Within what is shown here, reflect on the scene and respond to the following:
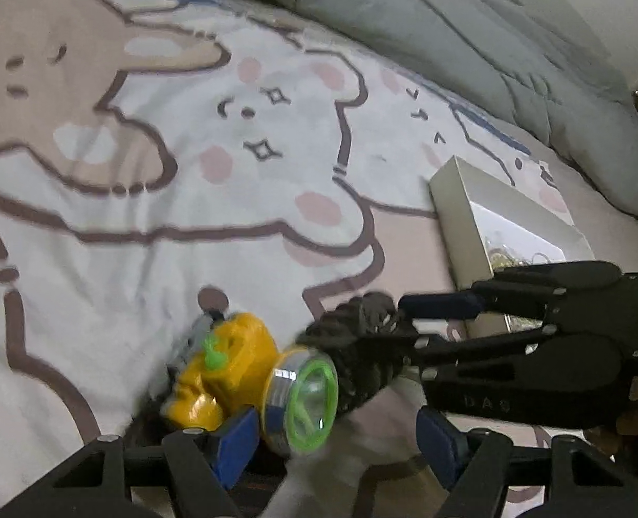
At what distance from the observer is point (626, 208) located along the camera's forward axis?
1.030 meters

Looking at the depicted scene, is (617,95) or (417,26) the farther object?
(617,95)

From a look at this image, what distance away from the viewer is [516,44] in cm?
74.8

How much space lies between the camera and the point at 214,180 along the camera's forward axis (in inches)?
11.82

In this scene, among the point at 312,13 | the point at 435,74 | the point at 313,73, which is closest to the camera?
the point at 313,73

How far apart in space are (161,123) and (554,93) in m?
0.913

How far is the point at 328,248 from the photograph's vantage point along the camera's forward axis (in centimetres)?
31.5

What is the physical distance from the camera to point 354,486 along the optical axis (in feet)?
0.687

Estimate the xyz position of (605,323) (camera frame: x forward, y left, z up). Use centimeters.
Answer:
(14.3, -13.1, -2.4)

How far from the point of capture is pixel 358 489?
20.9 cm

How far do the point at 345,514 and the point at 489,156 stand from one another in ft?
1.899

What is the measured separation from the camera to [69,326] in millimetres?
184

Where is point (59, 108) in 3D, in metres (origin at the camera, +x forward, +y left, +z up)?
(0.262, 0.219, 0.138)

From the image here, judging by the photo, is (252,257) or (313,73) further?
(313,73)

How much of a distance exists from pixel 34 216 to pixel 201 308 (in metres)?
0.131

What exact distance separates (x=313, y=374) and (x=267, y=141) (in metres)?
0.256

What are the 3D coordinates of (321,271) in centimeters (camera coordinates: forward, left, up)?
(29.7, -0.2, -0.9)

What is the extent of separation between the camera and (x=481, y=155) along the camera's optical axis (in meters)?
0.577

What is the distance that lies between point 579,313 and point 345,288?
0.571ft

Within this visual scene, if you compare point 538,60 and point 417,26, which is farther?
point 538,60

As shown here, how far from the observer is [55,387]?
16.1cm

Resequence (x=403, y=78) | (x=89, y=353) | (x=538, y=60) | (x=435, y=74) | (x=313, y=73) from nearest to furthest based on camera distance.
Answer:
(x=89, y=353) < (x=313, y=73) < (x=403, y=78) < (x=435, y=74) < (x=538, y=60)

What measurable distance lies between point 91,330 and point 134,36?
0.342 meters
